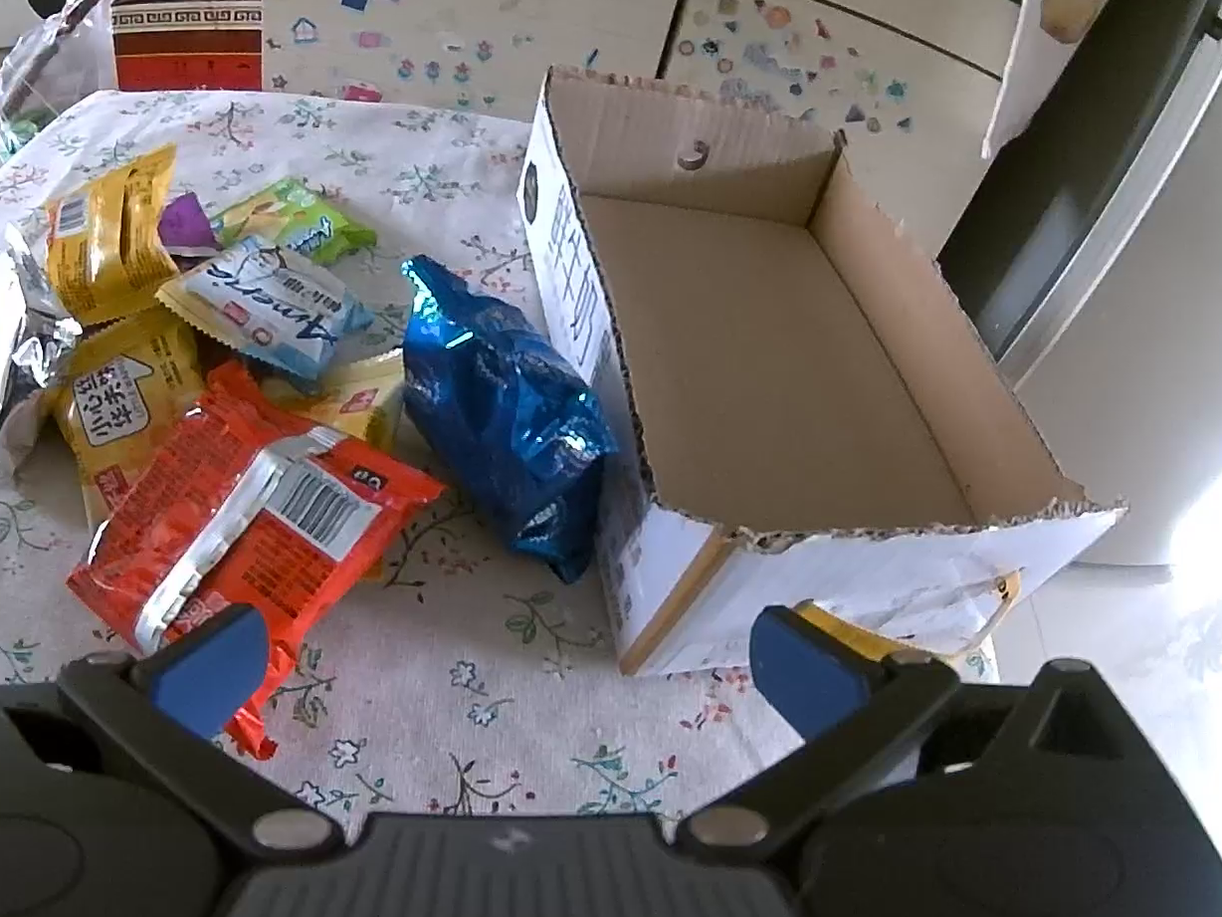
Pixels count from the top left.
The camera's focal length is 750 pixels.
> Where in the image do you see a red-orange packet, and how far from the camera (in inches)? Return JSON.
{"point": [249, 515], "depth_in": 8.1}
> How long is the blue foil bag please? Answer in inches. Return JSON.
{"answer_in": 3.7}
